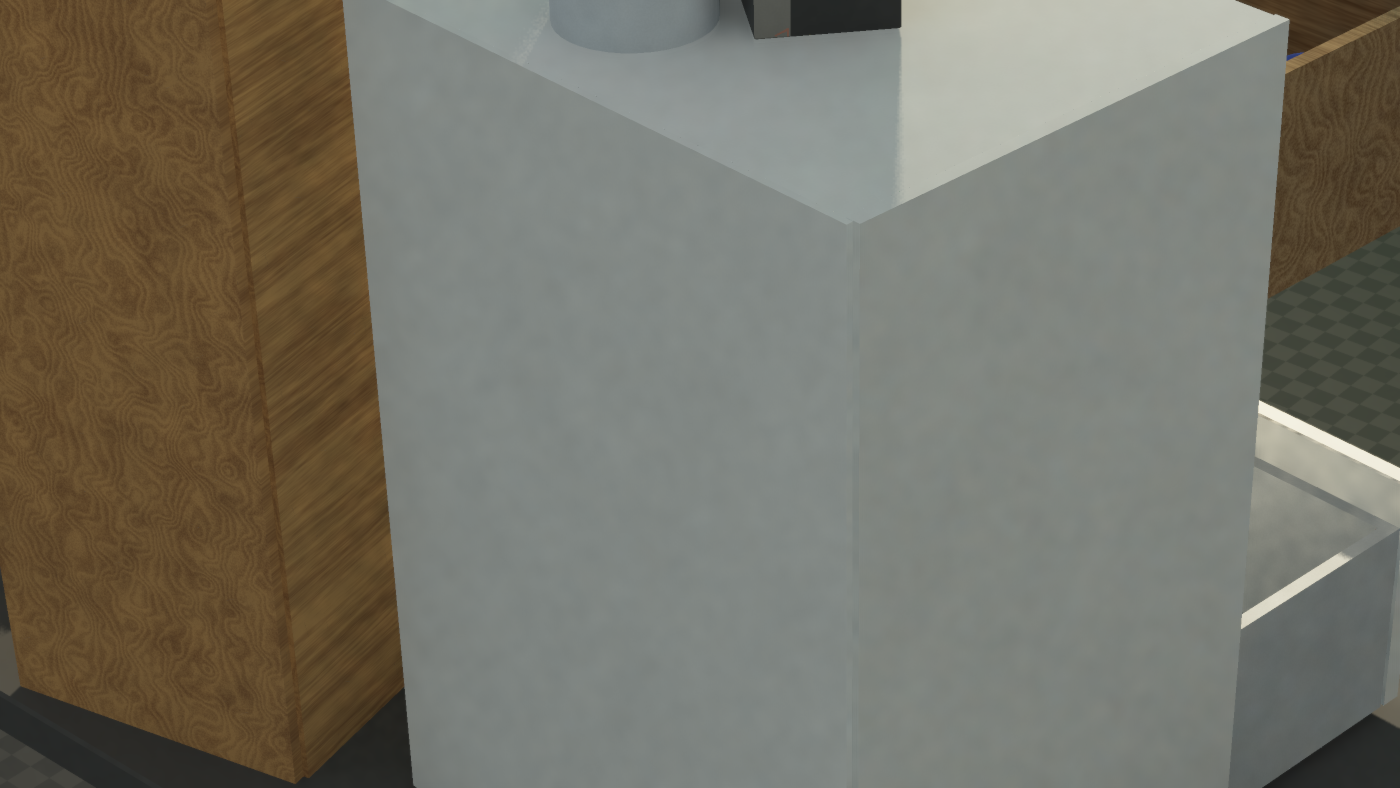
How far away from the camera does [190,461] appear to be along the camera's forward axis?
1.641 meters

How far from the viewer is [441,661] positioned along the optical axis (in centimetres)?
164.6

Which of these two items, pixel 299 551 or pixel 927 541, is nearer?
pixel 927 541

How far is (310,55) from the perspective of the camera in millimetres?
1562

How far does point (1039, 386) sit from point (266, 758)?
54.8cm

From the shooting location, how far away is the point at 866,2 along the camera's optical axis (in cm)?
140.4

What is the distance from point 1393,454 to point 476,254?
1839mm

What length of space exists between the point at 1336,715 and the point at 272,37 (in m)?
0.670

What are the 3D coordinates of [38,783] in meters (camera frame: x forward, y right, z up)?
(2.746, -0.567, -0.334)

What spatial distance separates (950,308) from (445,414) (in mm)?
324

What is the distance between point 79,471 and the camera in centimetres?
168.9

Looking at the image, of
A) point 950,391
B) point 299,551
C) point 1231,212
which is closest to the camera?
point 950,391

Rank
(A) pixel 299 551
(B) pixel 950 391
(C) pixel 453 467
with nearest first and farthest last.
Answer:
(B) pixel 950 391 → (C) pixel 453 467 → (A) pixel 299 551

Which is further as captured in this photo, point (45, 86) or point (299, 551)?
point (299, 551)

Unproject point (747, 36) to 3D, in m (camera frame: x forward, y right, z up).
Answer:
(1.410, 0.021, 0.157)

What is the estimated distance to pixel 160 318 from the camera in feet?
5.253

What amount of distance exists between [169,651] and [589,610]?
0.314 meters

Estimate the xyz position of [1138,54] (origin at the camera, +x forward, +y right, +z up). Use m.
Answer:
(1.385, 0.190, 0.147)

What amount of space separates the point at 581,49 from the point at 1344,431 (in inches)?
75.14

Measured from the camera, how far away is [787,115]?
1343 millimetres

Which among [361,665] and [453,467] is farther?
[361,665]

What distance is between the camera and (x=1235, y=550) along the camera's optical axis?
1.552 metres

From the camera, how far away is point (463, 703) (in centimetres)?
164.5
